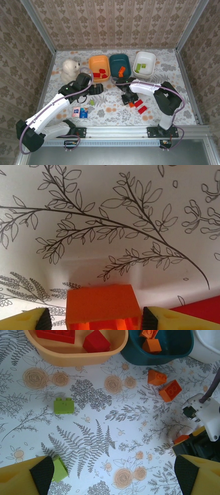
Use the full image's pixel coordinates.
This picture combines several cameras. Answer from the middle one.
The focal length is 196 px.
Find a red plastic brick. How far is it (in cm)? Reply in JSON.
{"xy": [218, 309], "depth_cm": 10.5}
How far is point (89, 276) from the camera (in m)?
0.098
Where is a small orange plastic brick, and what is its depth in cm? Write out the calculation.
Position in the image: (103, 314)
Edge pixels: (66, 323), (140, 323)
Size in the image = 140 - 66 = 74 px
Real size ≈ 3.2 cm
Depth = focal length * real size / size in the image = 196 * 3.2 / 74 = 8.5 cm
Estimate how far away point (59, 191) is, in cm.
7.6
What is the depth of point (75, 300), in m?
0.090
